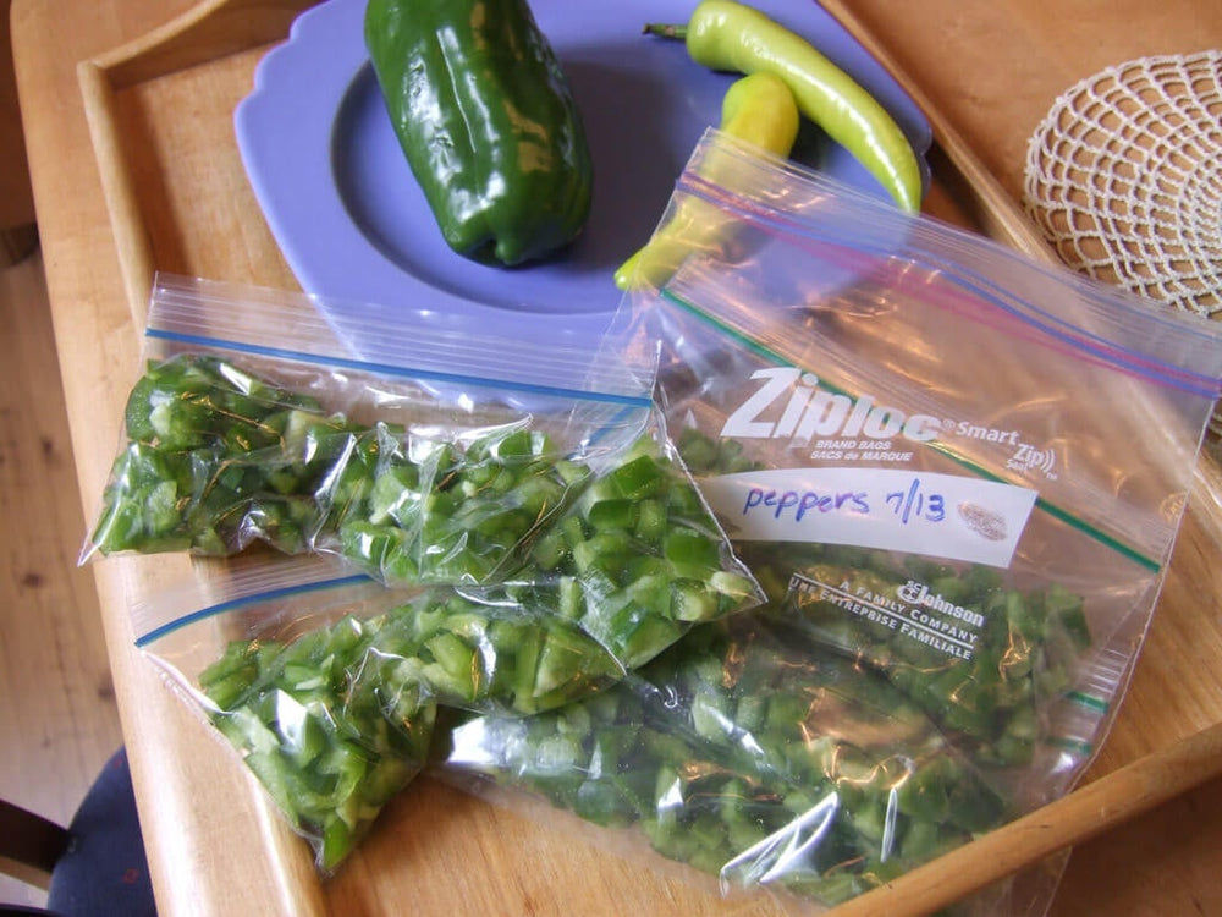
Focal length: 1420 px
depth to the clear plastic bag at <400, 449> (inches): 16.5
estimated depth of the white label strip on bag at <874, 510> (inches): 15.7
the spot at pixel <1152, 422> distance from viewpoint (inches): 16.7
